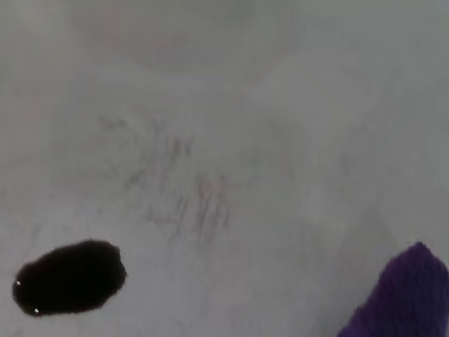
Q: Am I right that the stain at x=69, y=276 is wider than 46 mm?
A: no
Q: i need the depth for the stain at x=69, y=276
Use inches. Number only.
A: 9.3
